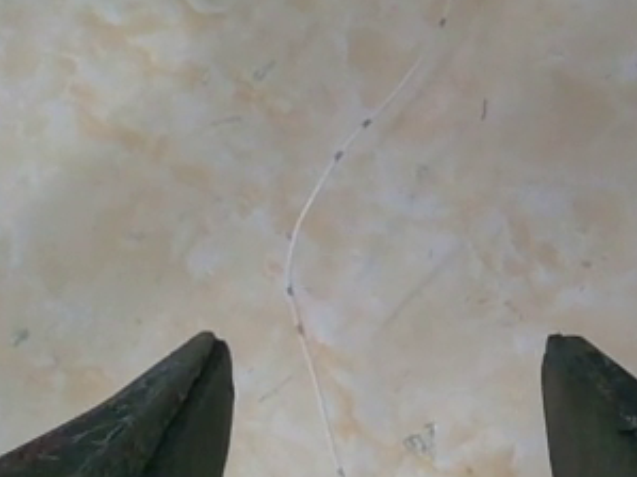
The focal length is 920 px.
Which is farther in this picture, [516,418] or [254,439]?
[254,439]

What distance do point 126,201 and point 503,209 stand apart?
153 millimetres

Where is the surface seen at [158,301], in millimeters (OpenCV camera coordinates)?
(-60, 24, 363)

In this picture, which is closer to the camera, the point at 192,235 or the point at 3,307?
the point at 192,235

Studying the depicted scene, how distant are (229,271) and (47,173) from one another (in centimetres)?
9.8

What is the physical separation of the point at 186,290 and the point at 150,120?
0.241ft

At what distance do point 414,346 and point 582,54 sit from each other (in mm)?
118

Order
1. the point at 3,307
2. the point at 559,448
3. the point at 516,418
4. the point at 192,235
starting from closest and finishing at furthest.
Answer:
1. the point at 559,448
2. the point at 516,418
3. the point at 192,235
4. the point at 3,307

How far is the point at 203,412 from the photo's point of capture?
12.7 cm

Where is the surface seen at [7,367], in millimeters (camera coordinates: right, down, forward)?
(-123, 51, 384)

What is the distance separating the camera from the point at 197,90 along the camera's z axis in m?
0.376

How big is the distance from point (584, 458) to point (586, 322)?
19.2cm

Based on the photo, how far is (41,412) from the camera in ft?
1.226

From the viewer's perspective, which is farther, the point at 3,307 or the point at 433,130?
the point at 3,307

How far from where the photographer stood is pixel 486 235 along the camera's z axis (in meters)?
0.317

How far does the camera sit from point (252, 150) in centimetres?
36.1

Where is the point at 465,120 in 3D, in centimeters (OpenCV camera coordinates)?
(5.3, -4.3, 32.8)

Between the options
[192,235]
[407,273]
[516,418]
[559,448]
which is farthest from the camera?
[192,235]

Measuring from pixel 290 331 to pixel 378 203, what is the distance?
0.056 m

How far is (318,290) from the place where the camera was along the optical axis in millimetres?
338

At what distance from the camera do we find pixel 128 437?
0.331 ft

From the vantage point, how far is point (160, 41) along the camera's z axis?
0.388 metres

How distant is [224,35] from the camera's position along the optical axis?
376 millimetres
